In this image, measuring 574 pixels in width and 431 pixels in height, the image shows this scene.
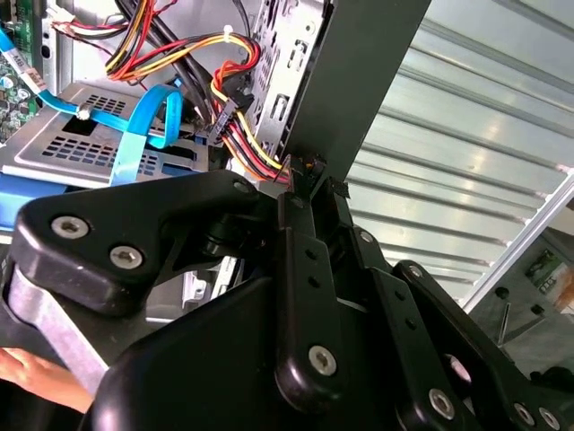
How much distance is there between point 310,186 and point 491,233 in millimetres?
435

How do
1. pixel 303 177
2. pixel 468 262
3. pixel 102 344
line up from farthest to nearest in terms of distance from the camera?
pixel 468 262 → pixel 303 177 → pixel 102 344

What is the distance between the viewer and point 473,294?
0.560 meters

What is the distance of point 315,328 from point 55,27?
293mm

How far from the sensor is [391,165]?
1.292ft

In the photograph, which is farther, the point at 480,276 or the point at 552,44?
the point at 480,276

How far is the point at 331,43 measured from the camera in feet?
0.464

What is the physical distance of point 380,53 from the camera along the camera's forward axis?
0.147m

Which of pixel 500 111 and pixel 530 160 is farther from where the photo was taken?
pixel 530 160

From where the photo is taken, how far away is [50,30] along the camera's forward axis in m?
0.257

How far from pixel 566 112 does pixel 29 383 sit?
69.6cm

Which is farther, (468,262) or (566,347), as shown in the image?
(566,347)

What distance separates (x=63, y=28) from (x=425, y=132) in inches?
13.21

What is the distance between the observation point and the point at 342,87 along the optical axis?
0.500 feet

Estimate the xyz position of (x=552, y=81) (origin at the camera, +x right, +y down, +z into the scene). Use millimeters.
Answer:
(281, -139, 369)

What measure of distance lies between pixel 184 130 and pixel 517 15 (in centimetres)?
31.9

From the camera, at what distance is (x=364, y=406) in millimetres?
70

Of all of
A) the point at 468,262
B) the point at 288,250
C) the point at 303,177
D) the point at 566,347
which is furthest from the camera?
the point at 566,347

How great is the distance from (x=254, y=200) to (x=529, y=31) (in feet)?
1.206

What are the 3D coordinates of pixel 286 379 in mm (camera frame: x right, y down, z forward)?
(0, 29, 63)

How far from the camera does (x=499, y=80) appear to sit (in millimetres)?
357

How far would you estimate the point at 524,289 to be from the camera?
214.8 cm

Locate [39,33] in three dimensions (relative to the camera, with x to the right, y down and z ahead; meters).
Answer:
(-0.180, -0.131, 0.257)
